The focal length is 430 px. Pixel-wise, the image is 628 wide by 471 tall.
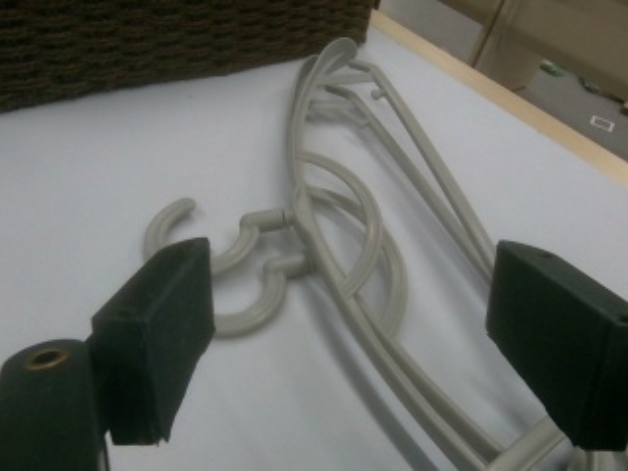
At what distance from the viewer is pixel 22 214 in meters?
0.242

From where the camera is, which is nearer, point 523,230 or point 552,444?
point 552,444

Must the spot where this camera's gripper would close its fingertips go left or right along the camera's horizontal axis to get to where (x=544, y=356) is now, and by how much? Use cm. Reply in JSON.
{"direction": "right", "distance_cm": 3.7}

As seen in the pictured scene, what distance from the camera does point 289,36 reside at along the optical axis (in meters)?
0.409

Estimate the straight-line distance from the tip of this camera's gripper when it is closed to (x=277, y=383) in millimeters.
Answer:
111

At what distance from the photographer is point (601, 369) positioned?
0.070m

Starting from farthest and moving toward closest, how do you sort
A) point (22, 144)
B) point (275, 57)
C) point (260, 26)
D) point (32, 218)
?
point (275, 57) → point (260, 26) → point (22, 144) → point (32, 218)

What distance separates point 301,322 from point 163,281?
0.153 meters

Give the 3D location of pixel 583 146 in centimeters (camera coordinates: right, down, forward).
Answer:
(28.7, -9.5, 45.3)

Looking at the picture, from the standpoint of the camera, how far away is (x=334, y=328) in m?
0.226

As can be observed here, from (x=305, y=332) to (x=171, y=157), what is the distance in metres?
0.161

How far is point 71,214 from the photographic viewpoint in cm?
24.8

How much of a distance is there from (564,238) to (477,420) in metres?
0.171

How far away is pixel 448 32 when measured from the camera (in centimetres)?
183.4

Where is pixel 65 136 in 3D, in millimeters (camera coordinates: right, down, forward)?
(-173, -69, 295)

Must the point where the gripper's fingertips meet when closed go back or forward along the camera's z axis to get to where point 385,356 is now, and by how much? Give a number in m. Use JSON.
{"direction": "forward", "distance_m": 0.096}

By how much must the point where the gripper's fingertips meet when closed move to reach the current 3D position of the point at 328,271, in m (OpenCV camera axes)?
(0.000, 0.013, 0.119)

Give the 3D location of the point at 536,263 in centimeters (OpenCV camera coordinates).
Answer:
(4.5, 0.6, 8.7)

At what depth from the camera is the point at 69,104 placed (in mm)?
319

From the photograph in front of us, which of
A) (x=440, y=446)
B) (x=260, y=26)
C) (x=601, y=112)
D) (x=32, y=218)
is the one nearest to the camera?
(x=440, y=446)

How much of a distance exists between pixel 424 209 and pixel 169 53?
0.782ft

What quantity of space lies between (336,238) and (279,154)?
9.1 centimetres

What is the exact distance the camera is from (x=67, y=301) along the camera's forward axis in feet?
0.692

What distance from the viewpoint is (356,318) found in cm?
21.7

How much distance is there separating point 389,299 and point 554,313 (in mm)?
159

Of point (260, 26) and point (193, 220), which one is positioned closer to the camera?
point (193, 220)

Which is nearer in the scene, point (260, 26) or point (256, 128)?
point (256, 128)
